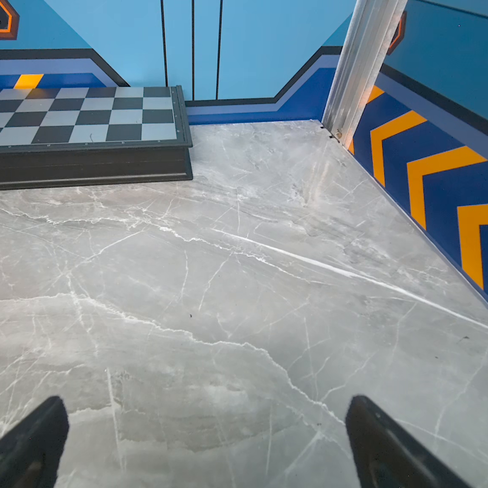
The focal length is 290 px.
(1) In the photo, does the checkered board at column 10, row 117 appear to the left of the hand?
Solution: Yes.
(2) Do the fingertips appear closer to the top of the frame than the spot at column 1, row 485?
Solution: Yes.
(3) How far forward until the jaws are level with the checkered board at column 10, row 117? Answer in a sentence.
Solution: Moving straight along its axis, the tool tip reaches the level of the checkered board at column 10, row 117 after 27.6 centimeters.
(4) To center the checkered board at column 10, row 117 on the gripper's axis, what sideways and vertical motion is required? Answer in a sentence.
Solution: It's 21.9 centimeters left and 6.8 centimeters up in the gripper's frame.
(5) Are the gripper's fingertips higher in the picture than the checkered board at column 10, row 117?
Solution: No.
